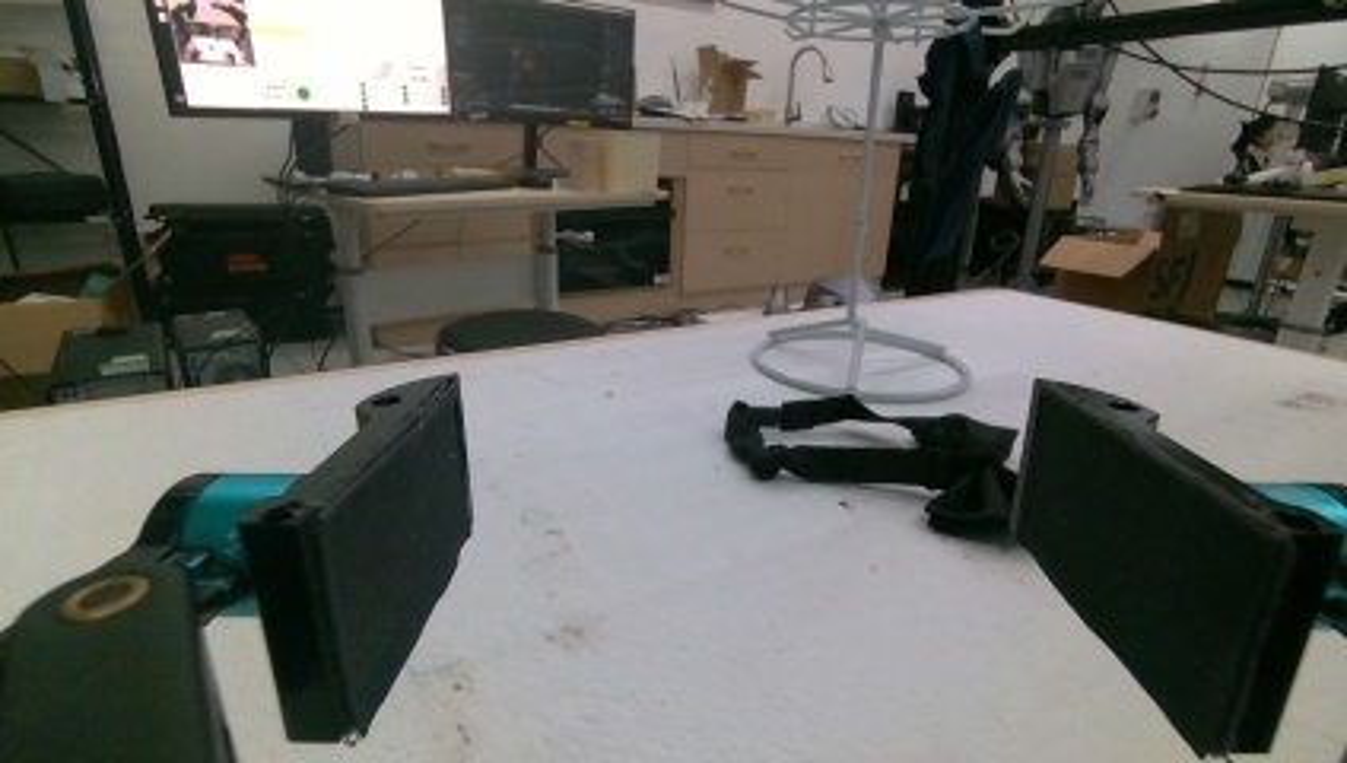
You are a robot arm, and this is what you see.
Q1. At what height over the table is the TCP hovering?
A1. Roughly 9.3 cm

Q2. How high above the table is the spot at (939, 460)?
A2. Roughly 1.6 cm

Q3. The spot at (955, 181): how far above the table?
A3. Roughly 11.3 cm

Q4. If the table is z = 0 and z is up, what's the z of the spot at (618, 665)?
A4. Roughly 0.0 cm

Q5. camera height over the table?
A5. Roughly 13.9 cm

